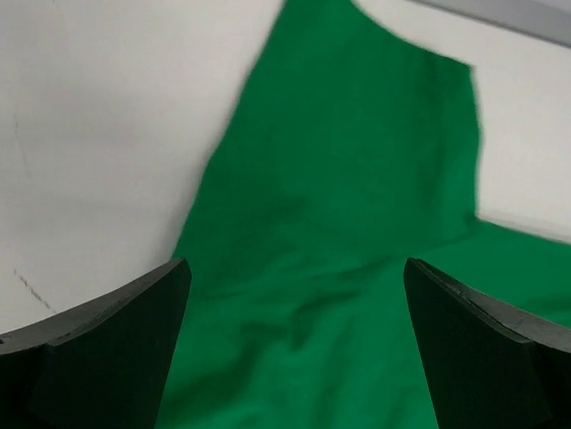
Given pixel [141, 325] and pixel [364, 2], return the one farther from the camera. -> pixel [364, 2]
Distance of pixel [332, 278] from the lens (centimeters)? -> 21.8cm
Find the distance between pixel [213, 402] and the camera. (in centimeters) -> 19.8cm
